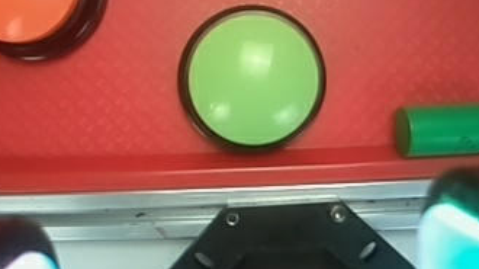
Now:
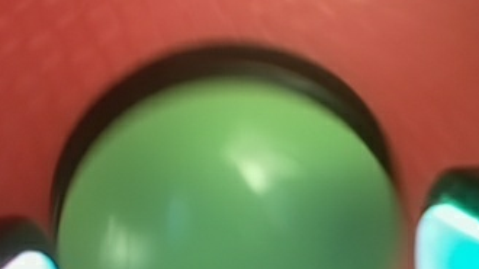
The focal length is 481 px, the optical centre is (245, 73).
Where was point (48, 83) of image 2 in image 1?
[164, 58]
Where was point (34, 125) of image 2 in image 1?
[165, 77]
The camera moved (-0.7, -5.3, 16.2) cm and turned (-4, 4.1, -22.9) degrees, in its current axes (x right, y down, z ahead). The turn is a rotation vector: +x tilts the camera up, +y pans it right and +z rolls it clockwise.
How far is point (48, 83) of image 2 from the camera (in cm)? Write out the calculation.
Match in image 1: (164, 58)
Lens distortion: small
Corrected for the turn = (164, 58) rotated by (4, -4.1, 22.9) degrees = (148, -13)
Shift in x = 148 − 48 = 100 px
Pixels from centre = 148 − 245 = -97 px
Depth = (focal length × move right − pixels from centre × move ahead) ÷ shift = (481 × (-0.7) − (-97) × 16.2) ÷ 100 = (-336.7 − (-1571.4)) ÷ 100 = 1234.7 ÷ 100 = 12.3 cm
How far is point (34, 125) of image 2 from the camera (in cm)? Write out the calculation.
Match in image 1: (165, 77)
Lens distortion: small
Corrected for the turn = (165, 77) rotated by (4, -4.1, 22.9) degrees = (141, 5)
Shift in y = 5 − 125 = -120 px
Pixels from centre = 5 − 73 = -68 px
Depth = (focal length × move down − pixels from centre × move ahead) ÷ shift = (481 × (-5.3) − (-68) × 16.2) ÷ (-120) = (-2549.3 − (-1101.6)) ÷ (-120) = -1447.7 ÷ (-120) = 12.1 cm
